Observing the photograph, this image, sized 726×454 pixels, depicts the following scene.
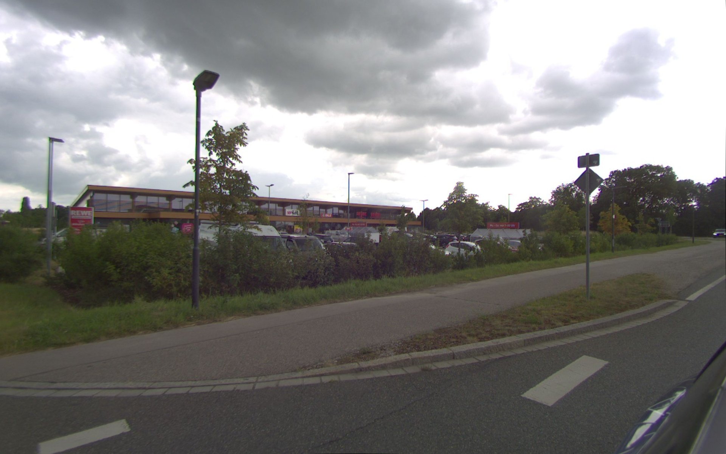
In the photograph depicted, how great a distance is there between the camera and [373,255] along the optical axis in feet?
46.2

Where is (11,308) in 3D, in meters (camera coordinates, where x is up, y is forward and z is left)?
(-1.64, 7.51, 6.94)

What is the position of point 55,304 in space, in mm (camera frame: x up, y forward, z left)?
(-1931, 9214, 7423)

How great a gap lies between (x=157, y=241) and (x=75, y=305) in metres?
2.66

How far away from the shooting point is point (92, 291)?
33.8 feet

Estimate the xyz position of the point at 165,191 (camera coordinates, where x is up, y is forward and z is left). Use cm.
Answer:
(515, 6443, 3311)

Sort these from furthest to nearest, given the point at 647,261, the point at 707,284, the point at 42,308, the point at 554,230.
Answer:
the point at 554,230
the point at 647,261
the point at 707,284
the point at 42,308

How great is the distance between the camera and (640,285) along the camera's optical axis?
897 cm

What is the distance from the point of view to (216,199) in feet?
37.9

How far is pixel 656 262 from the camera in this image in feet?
54.2

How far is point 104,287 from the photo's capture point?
1104 centimetres

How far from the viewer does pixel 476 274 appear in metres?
12.1

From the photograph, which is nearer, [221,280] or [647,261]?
[221,280]

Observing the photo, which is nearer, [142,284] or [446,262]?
[142,284]

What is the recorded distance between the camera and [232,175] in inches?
455

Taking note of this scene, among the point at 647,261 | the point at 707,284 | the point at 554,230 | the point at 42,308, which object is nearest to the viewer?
the point at 42,308

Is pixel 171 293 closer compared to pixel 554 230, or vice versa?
pixel 171 293

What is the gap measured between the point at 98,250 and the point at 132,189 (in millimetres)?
58605

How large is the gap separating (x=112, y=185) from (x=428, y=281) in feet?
210

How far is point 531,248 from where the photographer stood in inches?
983

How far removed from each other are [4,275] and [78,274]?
5.66m

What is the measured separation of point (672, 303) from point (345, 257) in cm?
1040

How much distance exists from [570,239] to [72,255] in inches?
1035
